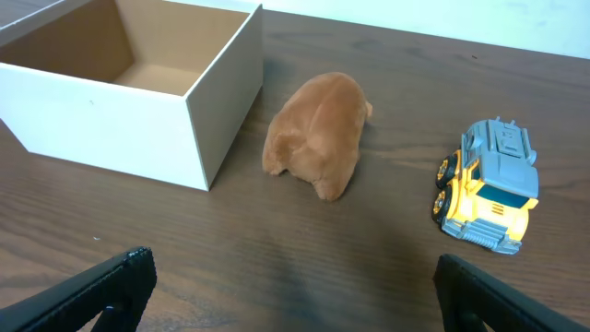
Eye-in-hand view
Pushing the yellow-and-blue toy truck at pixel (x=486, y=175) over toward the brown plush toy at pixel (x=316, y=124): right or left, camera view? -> left
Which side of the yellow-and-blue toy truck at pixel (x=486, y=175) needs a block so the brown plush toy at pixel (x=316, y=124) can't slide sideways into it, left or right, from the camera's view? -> left
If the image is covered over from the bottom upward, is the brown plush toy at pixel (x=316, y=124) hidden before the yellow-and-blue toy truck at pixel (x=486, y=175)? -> no
